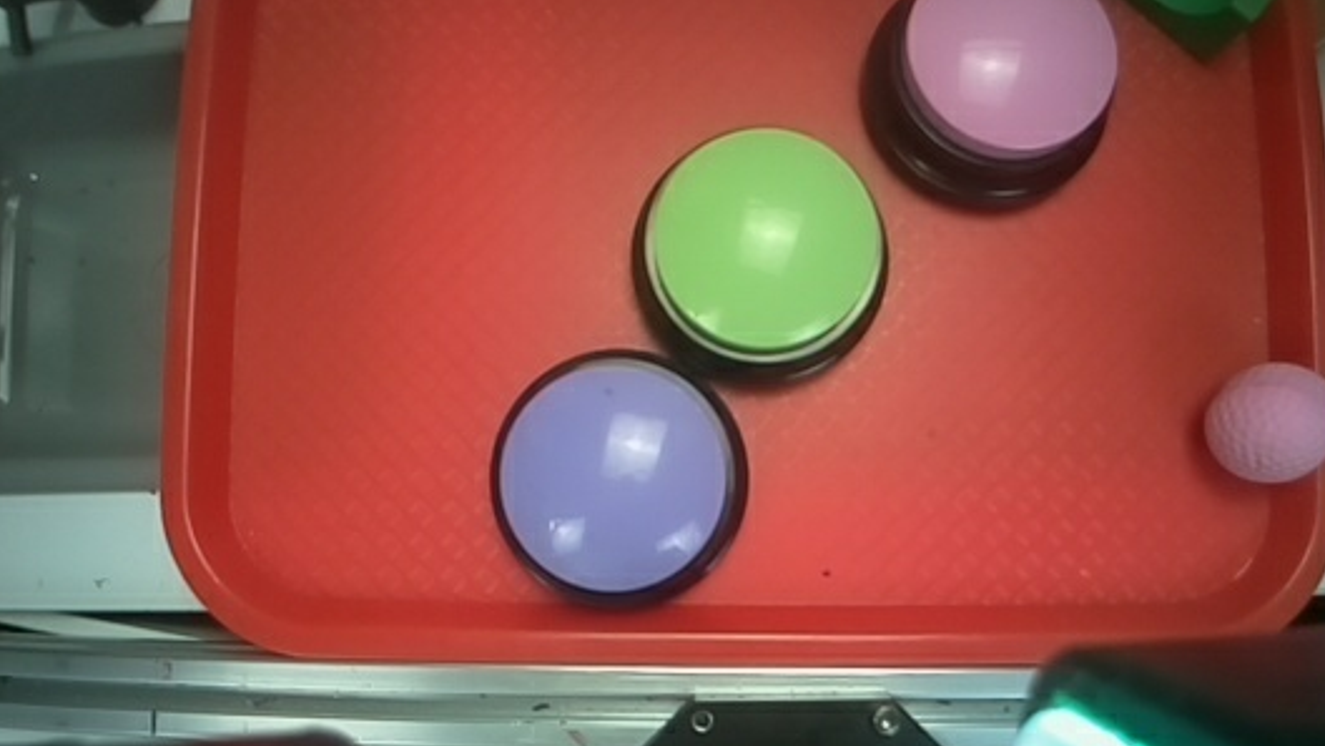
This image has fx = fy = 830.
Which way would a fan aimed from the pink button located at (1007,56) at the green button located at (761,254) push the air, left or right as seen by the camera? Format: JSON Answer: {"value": "left"}
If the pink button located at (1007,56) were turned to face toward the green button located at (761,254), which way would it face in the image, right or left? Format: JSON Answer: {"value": "left"}
